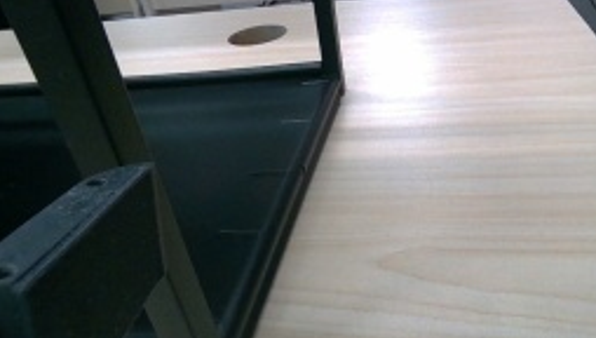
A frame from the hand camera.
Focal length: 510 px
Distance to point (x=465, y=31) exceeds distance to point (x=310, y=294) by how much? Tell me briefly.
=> Approximately 10.8 cm.
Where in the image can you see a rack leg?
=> (x=92, y=123)
